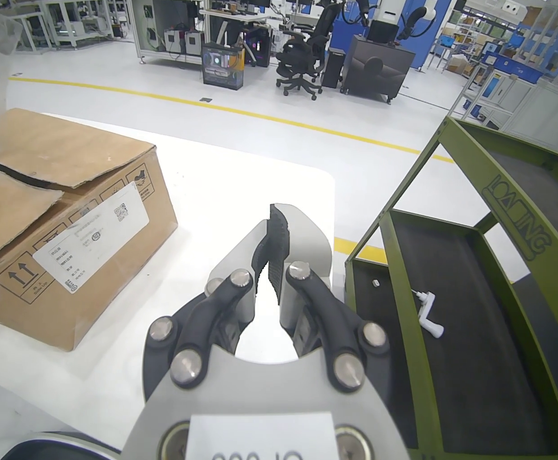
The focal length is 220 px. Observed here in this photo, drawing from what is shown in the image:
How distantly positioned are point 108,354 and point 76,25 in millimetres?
5462

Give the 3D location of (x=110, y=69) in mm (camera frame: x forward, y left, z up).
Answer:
(2529, 2212, 2097)

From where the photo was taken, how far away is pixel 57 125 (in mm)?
282

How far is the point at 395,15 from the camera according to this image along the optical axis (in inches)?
101.70

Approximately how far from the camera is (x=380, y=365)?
6.3cm

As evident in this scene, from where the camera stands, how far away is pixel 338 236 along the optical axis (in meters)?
1.27

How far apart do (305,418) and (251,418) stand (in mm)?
13

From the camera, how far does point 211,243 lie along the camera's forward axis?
1.273 feet

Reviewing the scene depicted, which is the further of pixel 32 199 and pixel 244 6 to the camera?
pixel 244 6

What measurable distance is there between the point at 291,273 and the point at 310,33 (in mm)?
3583

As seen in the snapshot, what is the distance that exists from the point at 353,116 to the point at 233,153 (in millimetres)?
2470

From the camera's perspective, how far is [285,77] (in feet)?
9.13

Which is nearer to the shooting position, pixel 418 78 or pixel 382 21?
pixel 382 21

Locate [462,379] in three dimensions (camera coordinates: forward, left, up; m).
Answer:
(0.463, -0.410, -0.336)

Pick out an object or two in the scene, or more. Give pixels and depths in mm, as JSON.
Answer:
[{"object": "box", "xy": [60, 172], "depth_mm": 213}, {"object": "green cart", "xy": [442, 284], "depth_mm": 622}]

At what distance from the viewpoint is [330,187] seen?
0.54m

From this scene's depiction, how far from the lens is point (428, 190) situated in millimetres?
1770
